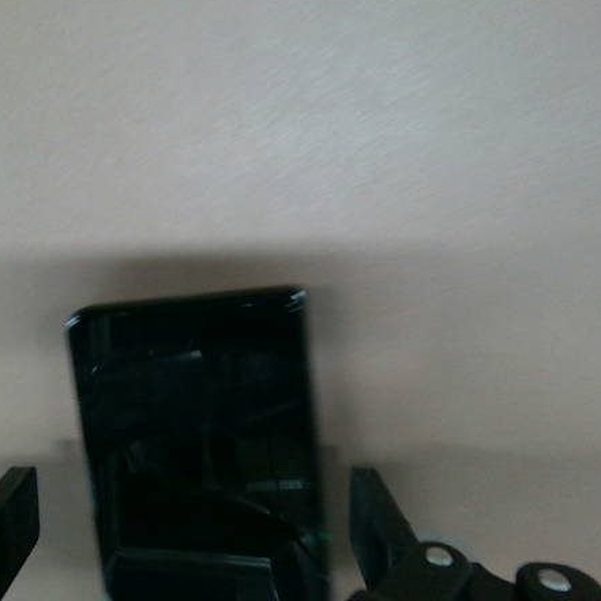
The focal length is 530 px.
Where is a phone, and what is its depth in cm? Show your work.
Location: (198, 410)
Edges: (87, 461), (317, 442)
Size in the image = sqrt((317 - 87)**2 + (461 - 442)**2) = 231 px
True size ~ 6.9 cm
Distance = focal length * true size / size in the image = 530 * 6.9 / 231 = 15.8 cm
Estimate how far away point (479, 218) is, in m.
0.152
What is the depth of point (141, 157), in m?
0.156
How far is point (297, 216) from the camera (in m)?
0.155
